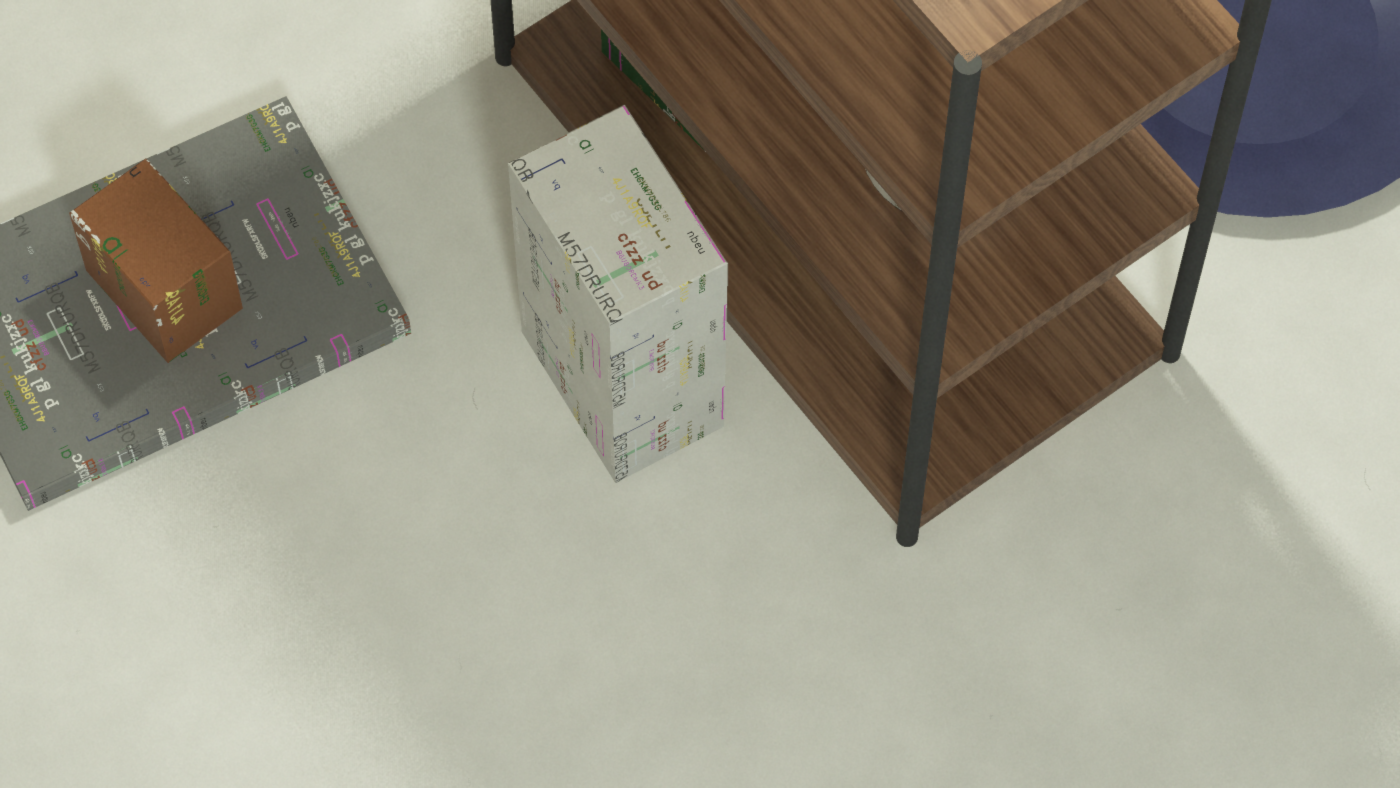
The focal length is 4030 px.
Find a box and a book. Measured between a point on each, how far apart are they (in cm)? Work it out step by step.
Box: pixel (156, 260), depth ≈ 196.7 cm
Book: pixel (112, 376), depth ≈ 201.1 cm
Difference in the image plane ≈ 6.3 cm
Depth difference = 201.1 − 196.7 = 4.4 cm
Total distance = √(difference in the image plane² + depth difference²) = √(6.3² + 4.4²) = 7.7 cm
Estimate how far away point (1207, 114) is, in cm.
209.2
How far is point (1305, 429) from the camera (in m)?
2.020
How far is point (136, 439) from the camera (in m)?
1.996
